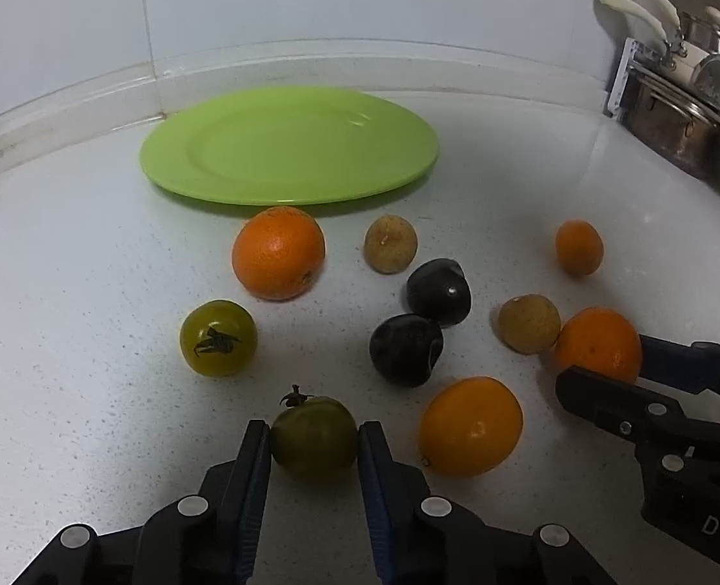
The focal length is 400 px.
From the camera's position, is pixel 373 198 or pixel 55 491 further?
pixel 373 198

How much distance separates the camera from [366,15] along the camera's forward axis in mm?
367

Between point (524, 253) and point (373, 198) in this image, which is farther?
point (373, 198)

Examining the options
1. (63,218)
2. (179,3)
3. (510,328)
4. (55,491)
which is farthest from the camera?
(179,3)

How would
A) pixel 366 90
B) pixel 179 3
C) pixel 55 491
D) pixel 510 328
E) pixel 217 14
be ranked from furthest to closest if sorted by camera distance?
1. pixel 366 90
2. pixel 217 14
3. pixel 179 3
4. pixel 510 328
5. pixel 55 491

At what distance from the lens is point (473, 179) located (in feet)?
0.925

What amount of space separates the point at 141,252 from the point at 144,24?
27.2cm

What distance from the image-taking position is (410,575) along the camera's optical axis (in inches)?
2.35

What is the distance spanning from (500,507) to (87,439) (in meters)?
0.156

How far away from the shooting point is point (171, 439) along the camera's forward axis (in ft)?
0.407

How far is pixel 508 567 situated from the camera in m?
0.059

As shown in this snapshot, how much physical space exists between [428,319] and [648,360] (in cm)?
10.6

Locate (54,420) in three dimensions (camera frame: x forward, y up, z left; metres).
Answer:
(0.119, -0.050, 0.123)

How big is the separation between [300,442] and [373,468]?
0.99 inches

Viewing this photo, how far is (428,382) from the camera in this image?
0.154 metres

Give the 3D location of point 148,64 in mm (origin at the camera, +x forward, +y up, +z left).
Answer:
(311, 238, 203)

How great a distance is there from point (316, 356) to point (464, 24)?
47.5cm

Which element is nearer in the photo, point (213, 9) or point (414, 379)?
point (414, 379)

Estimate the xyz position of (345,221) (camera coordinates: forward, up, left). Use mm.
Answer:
(225, 41, 8)

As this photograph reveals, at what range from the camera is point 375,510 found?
8.2cm

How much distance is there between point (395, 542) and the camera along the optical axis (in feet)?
0.220

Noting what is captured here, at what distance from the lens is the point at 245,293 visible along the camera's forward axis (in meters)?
0.178
